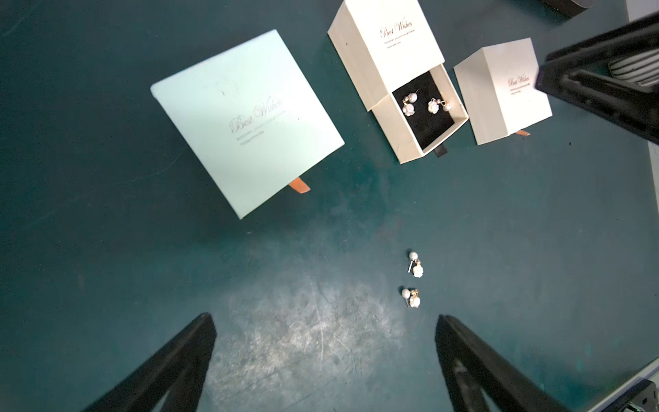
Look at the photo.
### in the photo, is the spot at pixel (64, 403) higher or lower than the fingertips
lower

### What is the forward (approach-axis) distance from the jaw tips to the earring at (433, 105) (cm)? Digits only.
17.8

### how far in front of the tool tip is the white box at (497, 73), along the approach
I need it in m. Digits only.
0.213

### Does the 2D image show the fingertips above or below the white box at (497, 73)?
below

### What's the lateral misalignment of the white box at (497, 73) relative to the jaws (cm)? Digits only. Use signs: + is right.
18.2

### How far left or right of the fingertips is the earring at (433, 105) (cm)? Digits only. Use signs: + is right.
10.4

